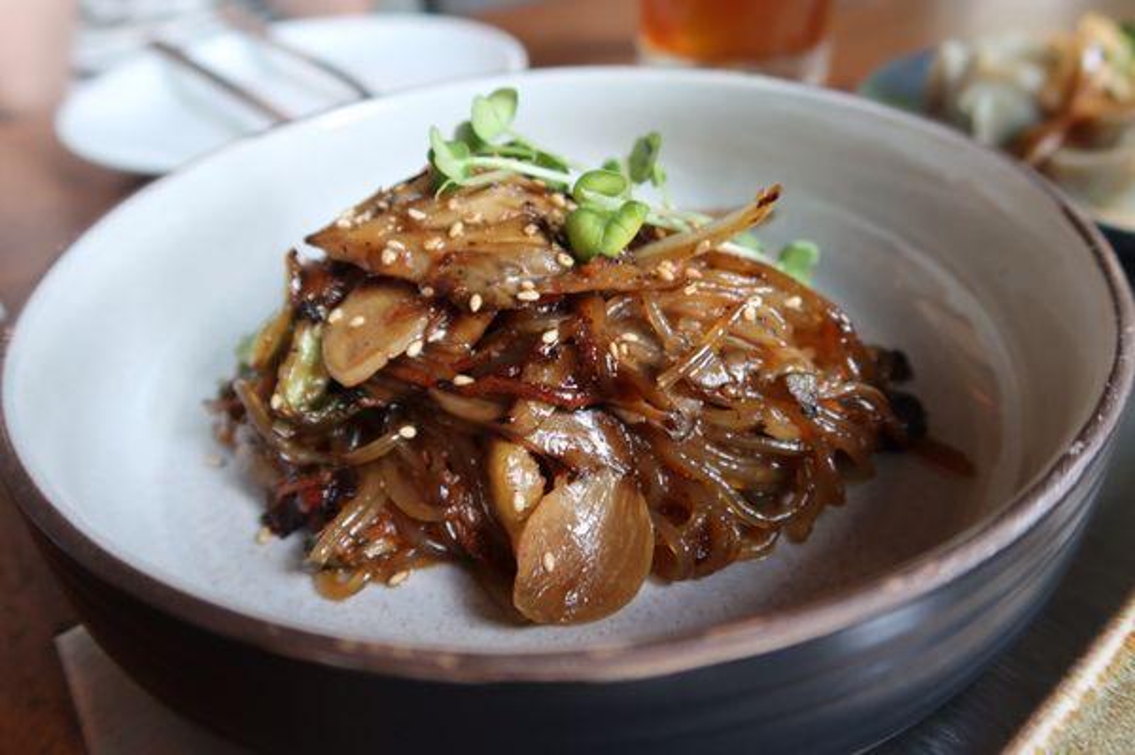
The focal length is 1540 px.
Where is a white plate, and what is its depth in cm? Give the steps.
Pixel: (210, 118)
Opposite edges: (55, 129), (513, 38)
Span in pixels = sqrt((513 - 55)**2 + (129 - 38)**2) = 467 px
Real span ~ 14.4 cm
Depth = focal length * real span / span in pixels = 1540 * 14.4 / 467 = 47.5 cm
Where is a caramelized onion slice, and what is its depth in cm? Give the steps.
Pixel: (583, 549)
Opposite edges: (534, 619), (632, 481)
Span in pixels = sqrt((632 - 534)**2 + (619 - 481)**2) = 169 px
Real span ~ 2.8 cm
Depth = focal length * real span / span in pixels = 1540 * 2.8 / 169 = 25.5 cm
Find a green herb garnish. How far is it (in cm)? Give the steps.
Pixel: (589, 188)
Opposite edges: (430, 131), (808, 267)
Span in pixels = sqrt((808 - 430)**2 + (267 - 131)**2) = 402 px
Real span ~ 7.5 cm
Depth = focal length * real span / span in pixels = 1540 * 7.5 / 402 = 28.7 cm
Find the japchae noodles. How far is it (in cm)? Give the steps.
Pixel: (551, 383)
Opposite edges: (233, 383), (914, 400)
Span in pixels = sqrt((914 - 233)**2 + (400 - 383)**2) = 681 px
Real span ~ 12.2 cm
Depth = focal length * real span / span in pixels = 1540 * 12.2 / 681 = 27.6 cm
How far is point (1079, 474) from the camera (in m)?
0.226
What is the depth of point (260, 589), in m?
0.272
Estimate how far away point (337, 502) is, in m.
0.283
